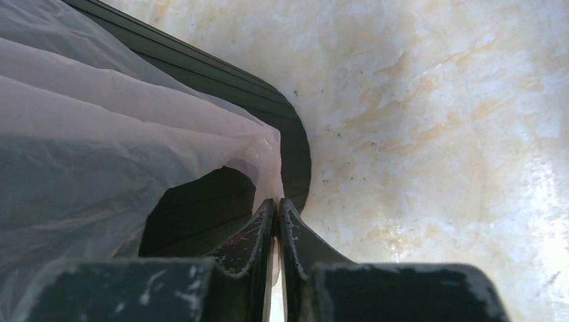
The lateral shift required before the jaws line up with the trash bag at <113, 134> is 2.6 inches to the left.
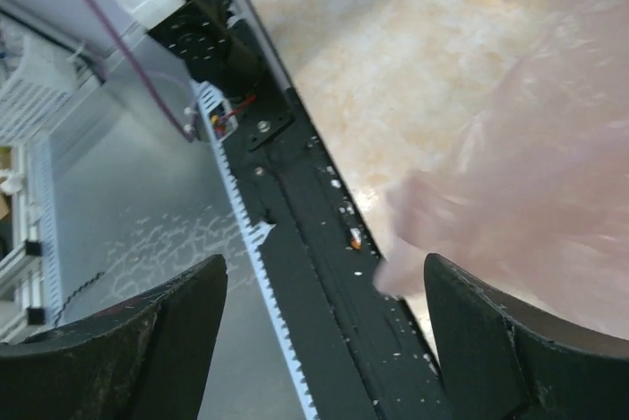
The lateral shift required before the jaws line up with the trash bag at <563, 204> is 7.1 inches to the right.
